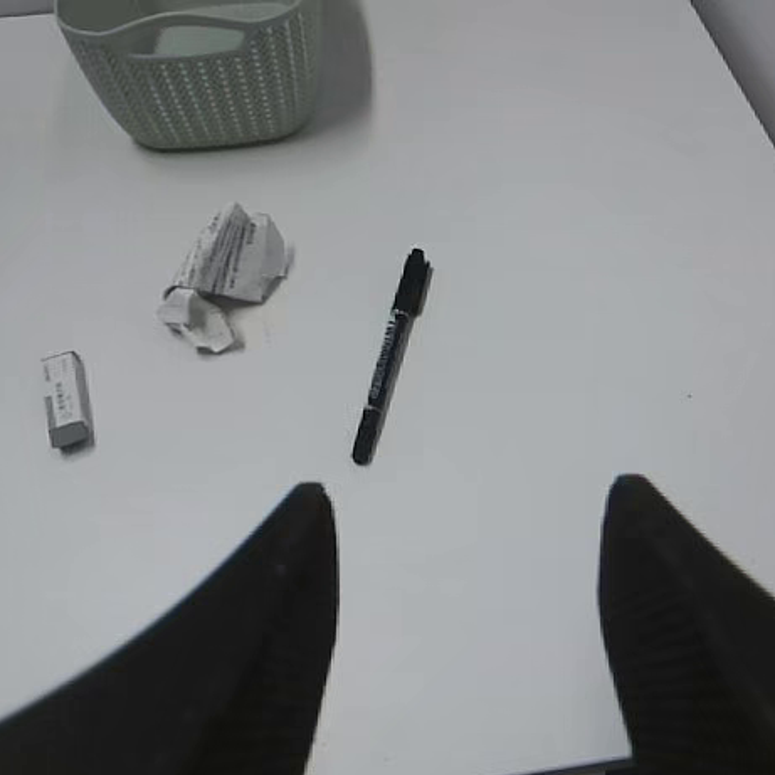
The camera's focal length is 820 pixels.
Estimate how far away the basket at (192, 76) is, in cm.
46.3
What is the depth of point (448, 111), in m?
0.547
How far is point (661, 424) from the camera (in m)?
0.394
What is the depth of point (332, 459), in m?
0.384
